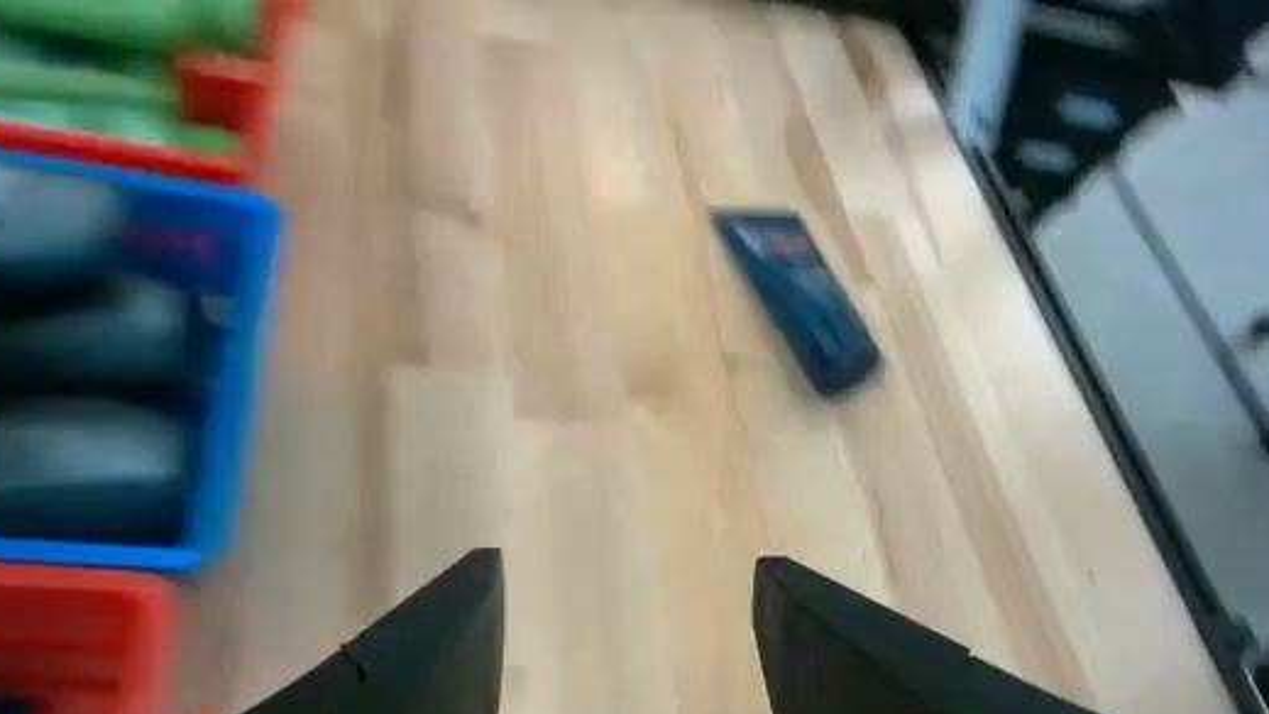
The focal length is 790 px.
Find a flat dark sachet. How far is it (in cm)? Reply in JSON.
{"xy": [798, 301], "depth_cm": 32.0}
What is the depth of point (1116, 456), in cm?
35.1
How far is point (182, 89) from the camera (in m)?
0.284
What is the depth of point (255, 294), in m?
0.209
